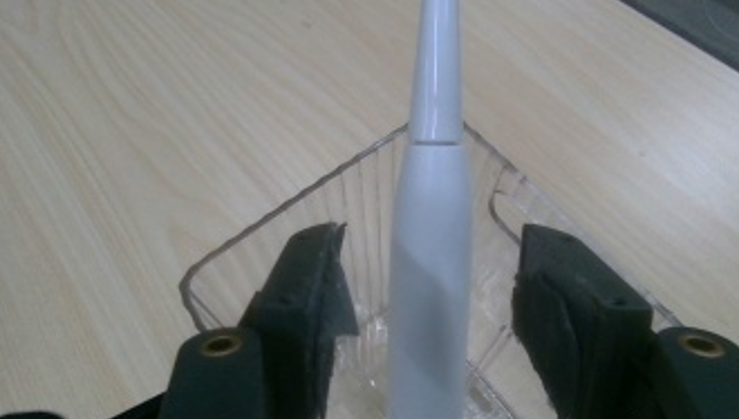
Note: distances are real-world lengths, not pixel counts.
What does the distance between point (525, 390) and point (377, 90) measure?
198 mm

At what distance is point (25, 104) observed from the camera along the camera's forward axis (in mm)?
309

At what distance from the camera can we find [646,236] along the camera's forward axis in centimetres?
25.6

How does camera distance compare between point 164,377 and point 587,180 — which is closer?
point 164,377

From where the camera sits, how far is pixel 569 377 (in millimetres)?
76

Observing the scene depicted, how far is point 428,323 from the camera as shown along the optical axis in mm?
126

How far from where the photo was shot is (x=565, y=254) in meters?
0.087

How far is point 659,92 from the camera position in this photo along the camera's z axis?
12.38 inches

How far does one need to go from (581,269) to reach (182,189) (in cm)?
23.7

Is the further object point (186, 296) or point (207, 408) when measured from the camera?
point (186, 296)

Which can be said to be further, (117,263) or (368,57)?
(368,57)

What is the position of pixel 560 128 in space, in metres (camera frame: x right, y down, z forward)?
(0.118, -0.050, 0.297)

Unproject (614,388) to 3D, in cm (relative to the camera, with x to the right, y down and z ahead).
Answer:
(3.7, 2.7, 7.1)

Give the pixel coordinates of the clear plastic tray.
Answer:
(247,254)

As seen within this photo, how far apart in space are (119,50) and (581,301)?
35.1 centimetres

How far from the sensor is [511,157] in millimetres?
285

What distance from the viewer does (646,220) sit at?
261mm

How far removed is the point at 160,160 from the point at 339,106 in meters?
0.110

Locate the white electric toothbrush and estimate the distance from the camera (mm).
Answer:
[426,296], 125 mm
